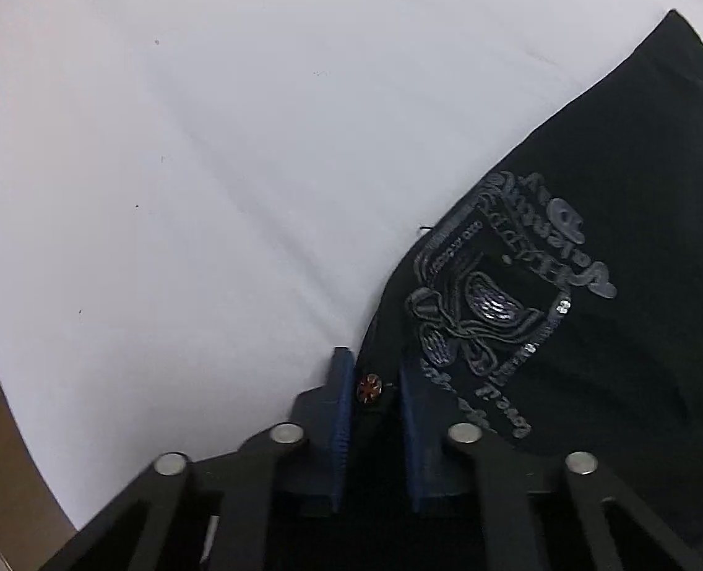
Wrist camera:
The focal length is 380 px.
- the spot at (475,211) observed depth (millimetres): 129
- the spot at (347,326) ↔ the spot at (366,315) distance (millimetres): 7
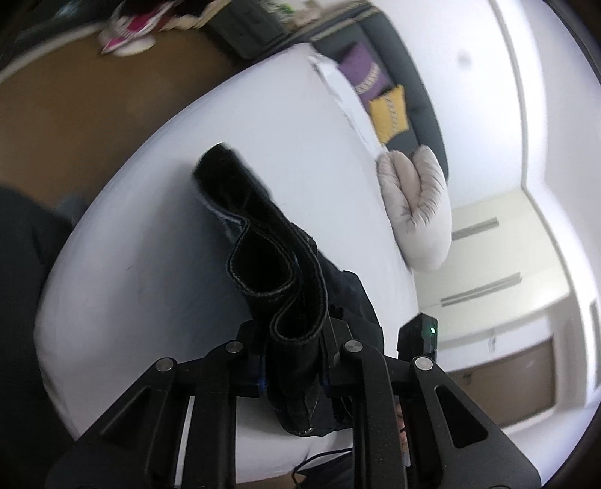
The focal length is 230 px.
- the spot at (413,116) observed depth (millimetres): 1483
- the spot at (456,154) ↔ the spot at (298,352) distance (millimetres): 2499
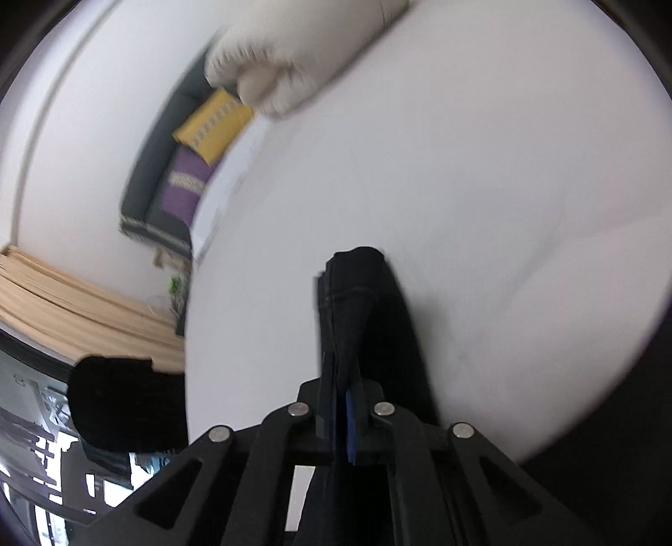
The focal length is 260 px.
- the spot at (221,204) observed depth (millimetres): 1075
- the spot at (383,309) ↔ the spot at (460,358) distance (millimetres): 67
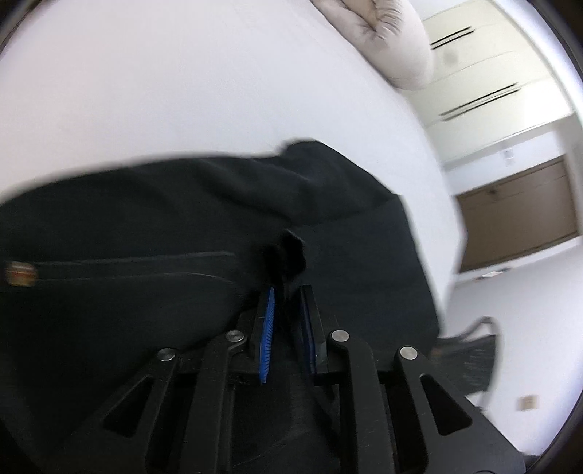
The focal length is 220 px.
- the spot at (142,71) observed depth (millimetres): 101
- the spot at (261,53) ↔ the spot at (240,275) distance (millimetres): 255
